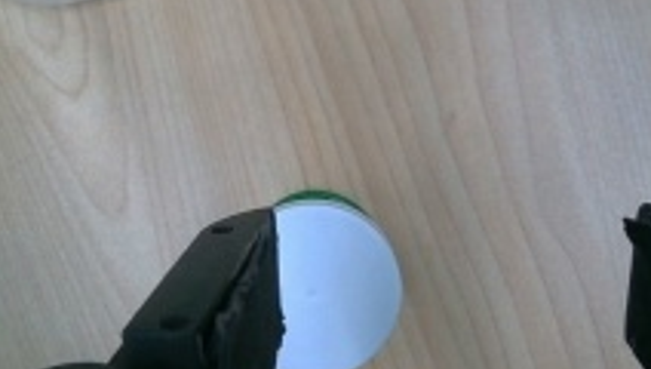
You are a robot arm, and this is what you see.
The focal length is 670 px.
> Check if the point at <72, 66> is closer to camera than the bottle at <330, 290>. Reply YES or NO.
NO
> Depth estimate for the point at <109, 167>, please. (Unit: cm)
20.2 centimeters
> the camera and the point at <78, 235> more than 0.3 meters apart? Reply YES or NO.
NO
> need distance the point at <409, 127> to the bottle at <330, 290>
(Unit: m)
0.070 meters
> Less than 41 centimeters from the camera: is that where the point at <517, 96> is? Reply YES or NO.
YES
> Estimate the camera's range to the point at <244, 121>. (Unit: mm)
200 millimeters
